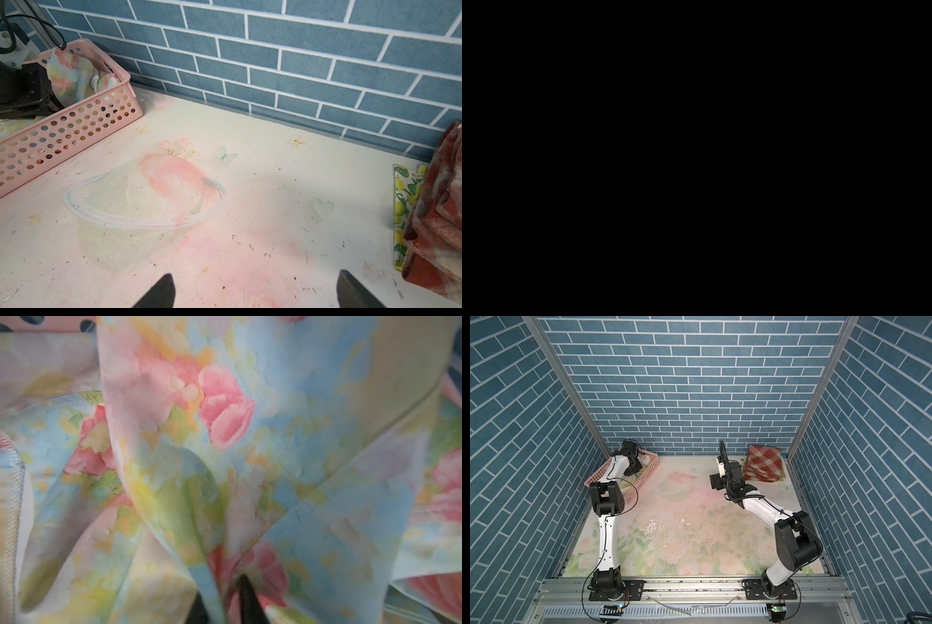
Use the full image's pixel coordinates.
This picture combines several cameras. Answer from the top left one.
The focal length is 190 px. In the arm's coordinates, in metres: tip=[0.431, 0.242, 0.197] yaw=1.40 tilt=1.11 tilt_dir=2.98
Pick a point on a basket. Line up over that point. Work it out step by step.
Basket: at (64, 140)
Going straight down, the gripper lands at: (254, 307)
Error right in the image ~ -0.342 m
Error up in the image ~ 0.237 m
Image right, in the arm's axes = (cos(yaw), sin(yaw)) = (cos(1.40), sin(1.40)) = (0.170, 0.985)
Image up, in the arm's axes = (-sin(yaw), cos(yaw)) = (-0.985, 0.170)
Move = error right * image right + error up * image up = -0.342 * (0.170, 0.985) + 0.237 * (-0.985, 0.170) = (-0.292, -0.297) m
Goal = tip + move = (0.431, 0.242) + (-0.292, -0.297) = (0.139, -0.055) m
Length of the move = sqrt((-0.292)**2 + (-0.297)**2) = 0.417 m
Lined up to begin with (within 0.02 m)? 0.417 >= 0.02, so no
